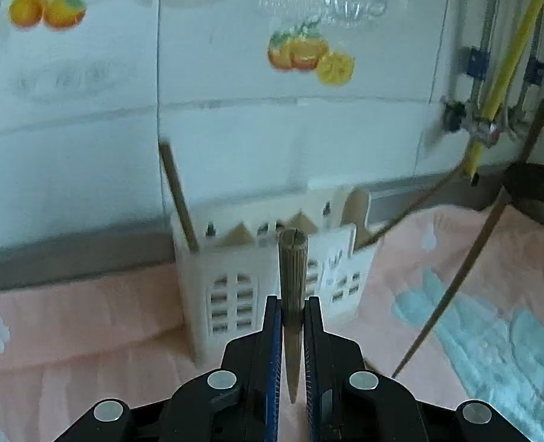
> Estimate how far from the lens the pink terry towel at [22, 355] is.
The pink terry towel at [22, 355] sits about 29.4 cm away.
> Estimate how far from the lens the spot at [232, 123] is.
The spot at [232, 123] sits about 33.5 cm away.
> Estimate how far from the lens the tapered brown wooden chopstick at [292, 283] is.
The tapered brown wooden chopstick at [292, 283] sits about 11.2 cm away.
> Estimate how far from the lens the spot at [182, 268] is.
The spot at [182, 268] sits about 28.4 cm away.
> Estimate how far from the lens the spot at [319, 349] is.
The spot at [319, 349] sits about 9.0 cm away.
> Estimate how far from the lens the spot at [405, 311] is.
The spot at [405, 311] sits about 42.3 cm away.
